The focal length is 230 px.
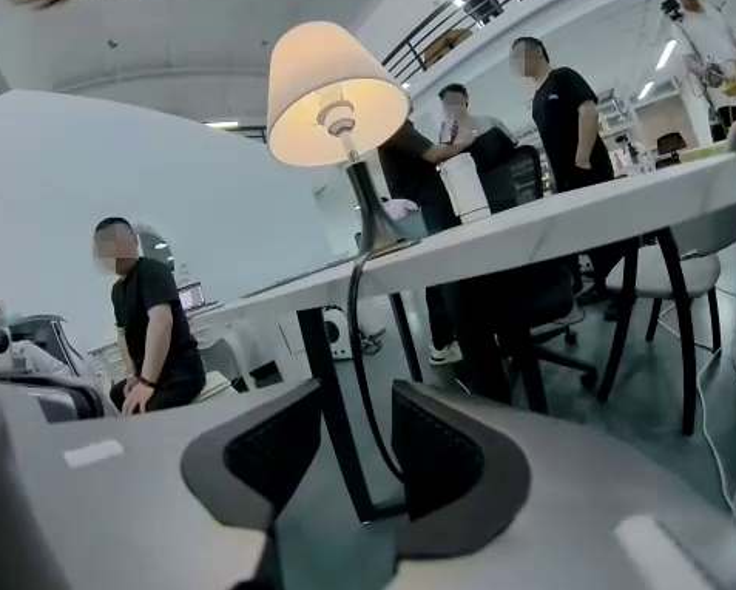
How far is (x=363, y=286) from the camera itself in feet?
0.410

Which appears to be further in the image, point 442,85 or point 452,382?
point 442,85

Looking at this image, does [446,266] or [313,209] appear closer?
[446,266]

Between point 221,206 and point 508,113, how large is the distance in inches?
168.34

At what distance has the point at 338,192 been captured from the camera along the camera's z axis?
16.690 feet

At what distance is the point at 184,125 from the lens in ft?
4.953

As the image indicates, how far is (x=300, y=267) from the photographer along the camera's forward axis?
7.270ft

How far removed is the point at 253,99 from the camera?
4.477m

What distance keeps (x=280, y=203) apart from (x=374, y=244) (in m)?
2.220

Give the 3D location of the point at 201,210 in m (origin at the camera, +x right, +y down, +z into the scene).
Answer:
(-1.431, -0.697, 1.661)

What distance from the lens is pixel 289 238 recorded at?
2179 millimetres

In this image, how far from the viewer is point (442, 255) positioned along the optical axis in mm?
95

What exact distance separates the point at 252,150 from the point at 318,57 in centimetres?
238.8

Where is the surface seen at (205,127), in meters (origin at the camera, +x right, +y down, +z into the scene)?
(-1.576, -1.599, 1.645)

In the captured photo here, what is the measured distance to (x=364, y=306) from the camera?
2009mm

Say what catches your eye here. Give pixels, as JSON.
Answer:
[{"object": "cord", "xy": [352, 298]}]

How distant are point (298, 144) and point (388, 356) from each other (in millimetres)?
1530

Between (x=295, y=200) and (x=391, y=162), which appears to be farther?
(x=295, y=200)
